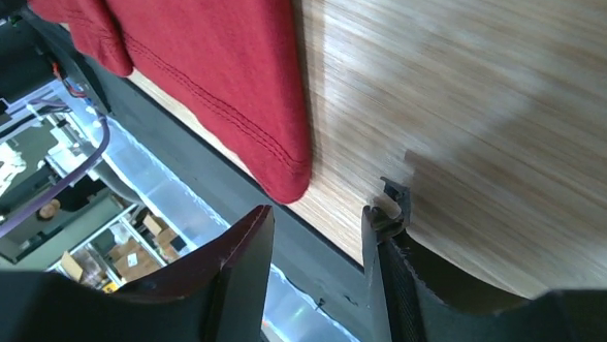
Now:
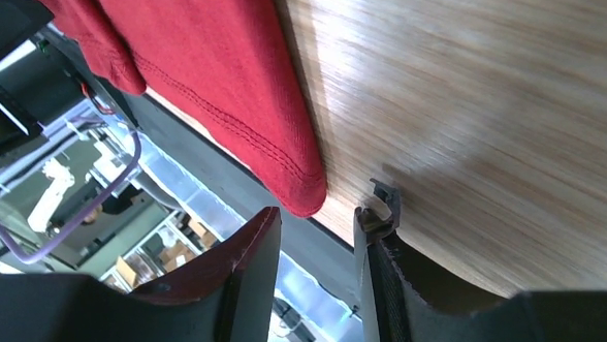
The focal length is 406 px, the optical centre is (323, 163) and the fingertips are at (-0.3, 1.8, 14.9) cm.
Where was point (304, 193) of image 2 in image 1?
[290, 179]
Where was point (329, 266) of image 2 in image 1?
[300, 257]
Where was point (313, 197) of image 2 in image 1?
[298, 184]
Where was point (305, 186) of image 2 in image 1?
[292, 172]
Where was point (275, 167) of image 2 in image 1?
[263, 154]
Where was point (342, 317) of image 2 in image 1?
[306, 311]
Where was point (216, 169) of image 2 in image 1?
[191, 159]
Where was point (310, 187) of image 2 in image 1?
[297, 173]
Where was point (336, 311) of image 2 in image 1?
[297, 306]
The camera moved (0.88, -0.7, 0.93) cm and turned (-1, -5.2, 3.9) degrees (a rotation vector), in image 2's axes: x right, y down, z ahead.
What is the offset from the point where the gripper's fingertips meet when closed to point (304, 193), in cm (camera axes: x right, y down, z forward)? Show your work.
Match in image 1: (290, 179)
Lens distortion: small
With the camera's turn undone = (290, 179) rotated by (1, 5.2, -3.9) degrees = (328, 173)
Parallax in x = 328 − 304 = 24 px
Pixels from centre = 328 − 323 = 5 px
Depth = (focal length × move right − pixels from centre × move ahead) / parallax = (406 × 0.88 − 5 × 0.93) / 24 = (357.28 − 4.65) / 24 = 352.63 / 24 = 14.7 cm
Right of the camera = (x − centre x) × depth / focal length = (304 − 323) × 14.7 / 406 = -0.7 cm
Down from the camera = (y − centre y) × depth / focal length = (193 − 163) × 14.7 / 406 = 1.1 cm
From the fingertips = (right, down, depth) − fingertips = (-0.7, 1.1, 14.7) − (-0.3, 1.8, 14.9) = (-0.4, -0.7, -0.2) cm
Between the fingers? yes
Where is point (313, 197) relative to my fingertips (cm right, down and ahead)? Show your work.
Match in image 1: (298, 184)
Lens distortion: small
With the camera's turn undone = (298, 184) rotated by (1, 5.2, -3.9) degrees = (336, 177)
Parallax in x = 336 − 313 = 23 px
Pixels from centre = 336 − 323 = 13 px
Depth = (focal length × move right − pixels from centre × move ahead) / parallax = (406 × 0.88 − 13 × 0.93) / 23 = (357.28 − 12.09) / 23 = 345.19 / 23 = 15.0 cm
Right of the camera = (x − centre x) × depth / focal length = (313 − 323) × 15.0 / 406 = -0.4 cm
Down from the camera = (y − centre y) × depth / focal length = (197 − 163) × 15.0 / 406 = 1.3 cm
From the fingertips = (right, down, depth) − fingertips = (-0.4, 1.3, 15.0) − (-0.3, 1.8, 14.9) = (-0.1, -0.5, 0.1) cm
Between the fingers? yes
